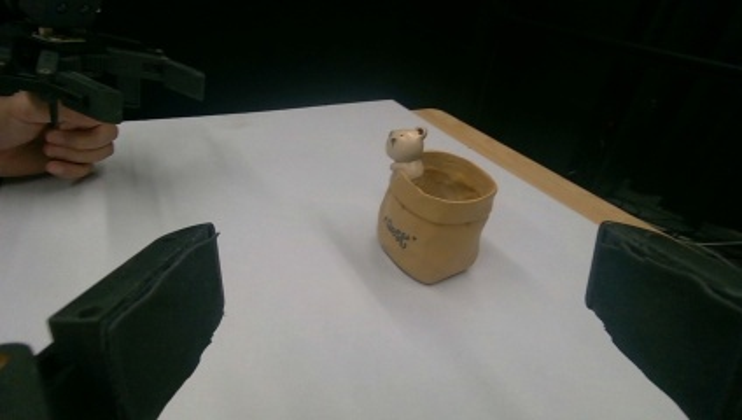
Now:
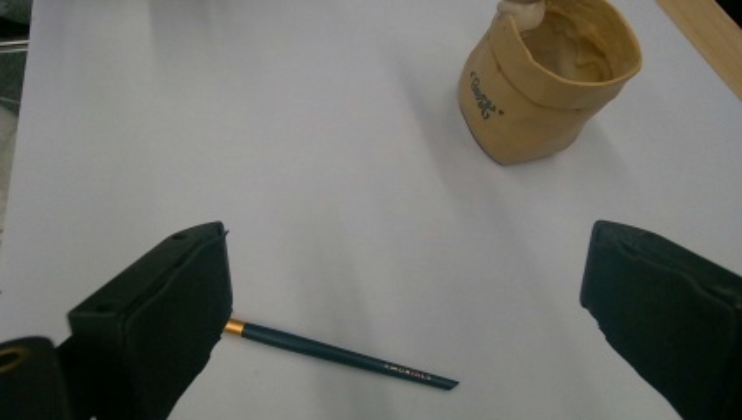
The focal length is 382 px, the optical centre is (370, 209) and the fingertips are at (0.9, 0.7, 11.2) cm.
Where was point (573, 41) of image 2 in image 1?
[450, 186]
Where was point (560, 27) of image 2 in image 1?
[439, 179]
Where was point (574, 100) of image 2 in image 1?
[462, 215]
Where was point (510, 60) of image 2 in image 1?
[408, 198]
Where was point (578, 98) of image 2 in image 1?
[464, 213]
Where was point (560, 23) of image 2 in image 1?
[438, 177]
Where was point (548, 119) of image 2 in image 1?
[450, 235]
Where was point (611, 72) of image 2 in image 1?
[482, 197]
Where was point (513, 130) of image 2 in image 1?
[427, 250]
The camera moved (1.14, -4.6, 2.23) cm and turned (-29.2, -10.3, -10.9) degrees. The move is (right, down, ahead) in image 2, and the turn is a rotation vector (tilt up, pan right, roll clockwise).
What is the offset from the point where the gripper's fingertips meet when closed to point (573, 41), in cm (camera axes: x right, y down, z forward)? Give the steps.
Match in image 1: (450, 186)
Lens distortion: small
Corrected for the turn = (450, 186) rotated by (29.2, 10.3, 10.9) degrees = (574, -15)
Disparity in y = -15 - 41 = -56 px
Pixels from centre = -15 - 209 = -224 px
Depth = (focal length · move down - pixels from centre · move ahead) / disparity = (382 · (-4.6) - (-224) · 2.23) / (-56) = (-1757.2 - (-499.52)) / (-56) = -1257.68 / (-56) = 22.5 cm
Right of the camera ≈ 12.1 cm
Down from the camera ≈ -10.0 cm
From the fingertips = (right, down, depth) - fingertips = (12.1, -10.0, 22.5) - (0.9, 0.7, 11.2) = (11.2, -10.7, 11.3) cm
Between the fingers? no
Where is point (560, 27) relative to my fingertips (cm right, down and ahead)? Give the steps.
Match in image 1: (439, 179)
Lens distortion: small
Corrected for the turn = (439, 179) rotated by (29.2, 10.3, 10.9) degrees = (563, -27)
Disparity in y = -27 - 27 = -54 px
Pixels from centre = -27 - 209 = -236 px
Depth = (focal length · move down - pixels from centre · move ahead) / disparity = (382 · (-4.6) - (-236) · 2.23) / (-54) = (-1757.2 - (-526.28)) / (-54) = -1230.92 / (-54) = 22.8 cm
Right of the camera ≈ 11.5 cm
Down from the camera ≈ -11.0 cm
From the fingertips = (right, down, depth) - fingertips = (11.5, -11.0, 22.8) - (0.9, 0.7, 11.2) = (10.6, -11.7, 11.6) cm
Between the fingers? no
